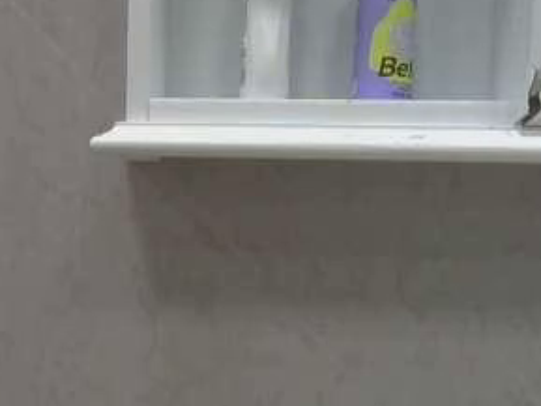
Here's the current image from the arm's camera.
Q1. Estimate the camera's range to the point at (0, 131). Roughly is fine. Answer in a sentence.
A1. From the lens, the point at (0, 131) is about 25 in away.

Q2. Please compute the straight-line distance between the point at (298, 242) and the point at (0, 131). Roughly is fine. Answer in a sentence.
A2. The point at (298, 242) and the point at (0, 131) are 11 in apart.

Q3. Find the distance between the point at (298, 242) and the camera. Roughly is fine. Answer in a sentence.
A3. The estimated depth of the point at (298, 242) from the camera is 25 in.

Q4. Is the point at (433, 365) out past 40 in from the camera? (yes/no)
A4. No.

